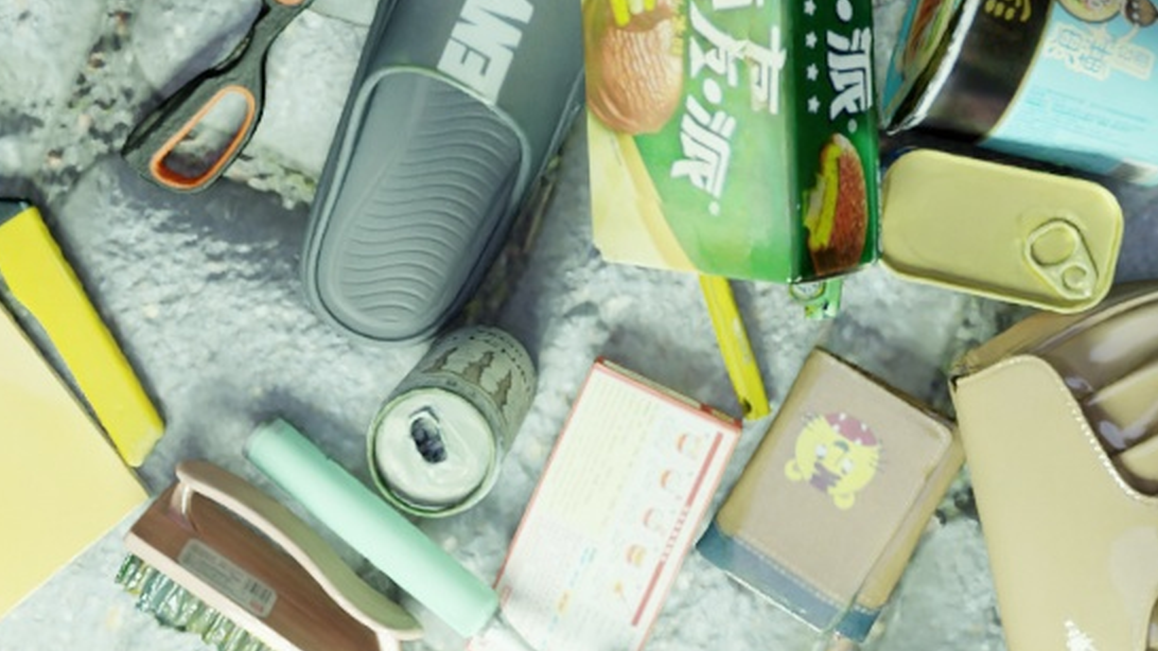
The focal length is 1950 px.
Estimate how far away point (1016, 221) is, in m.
0.83
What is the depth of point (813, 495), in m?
0.89
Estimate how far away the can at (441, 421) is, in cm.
87.1
